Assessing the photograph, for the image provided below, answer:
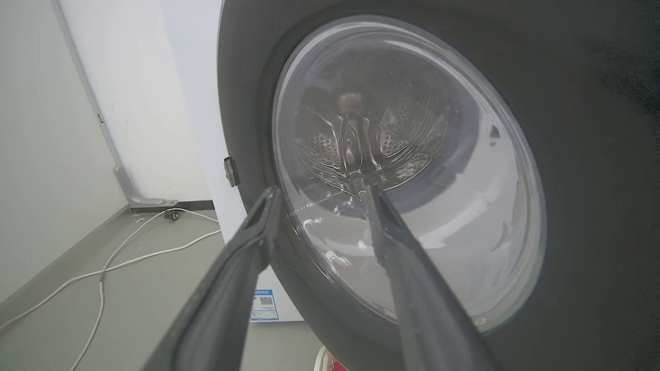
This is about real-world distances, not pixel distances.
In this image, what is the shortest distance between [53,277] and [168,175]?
513mm

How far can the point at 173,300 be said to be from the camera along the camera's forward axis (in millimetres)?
741

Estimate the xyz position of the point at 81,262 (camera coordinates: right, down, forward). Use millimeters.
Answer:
(-910, 309, 898)

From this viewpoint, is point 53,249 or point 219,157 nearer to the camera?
point 219,157

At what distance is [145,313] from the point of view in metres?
0.704

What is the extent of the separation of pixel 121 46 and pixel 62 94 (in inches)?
10.35

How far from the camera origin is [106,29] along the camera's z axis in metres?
0.833

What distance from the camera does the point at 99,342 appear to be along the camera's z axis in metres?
0.627

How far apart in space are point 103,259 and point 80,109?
0.566 meters

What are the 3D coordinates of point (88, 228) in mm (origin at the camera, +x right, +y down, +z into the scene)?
(-917, 188, 939)

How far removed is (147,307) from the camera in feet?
2.370

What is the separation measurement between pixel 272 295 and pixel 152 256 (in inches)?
24.79

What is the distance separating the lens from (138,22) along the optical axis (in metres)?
0.827

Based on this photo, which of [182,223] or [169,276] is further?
[182,223]

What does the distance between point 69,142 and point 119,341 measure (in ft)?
2.337

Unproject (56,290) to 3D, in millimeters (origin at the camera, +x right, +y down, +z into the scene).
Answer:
(-894, 369, 783)

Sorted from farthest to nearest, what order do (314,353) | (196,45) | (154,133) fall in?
(154,133) > (314,353) > (196,45)

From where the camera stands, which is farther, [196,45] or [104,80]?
[104,80]

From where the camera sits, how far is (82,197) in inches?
35.94

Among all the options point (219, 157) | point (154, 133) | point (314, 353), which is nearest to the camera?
point (219, 157)

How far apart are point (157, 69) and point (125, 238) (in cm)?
69.4

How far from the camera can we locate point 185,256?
2.996 ft

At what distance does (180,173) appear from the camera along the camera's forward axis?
109.8 centimetres
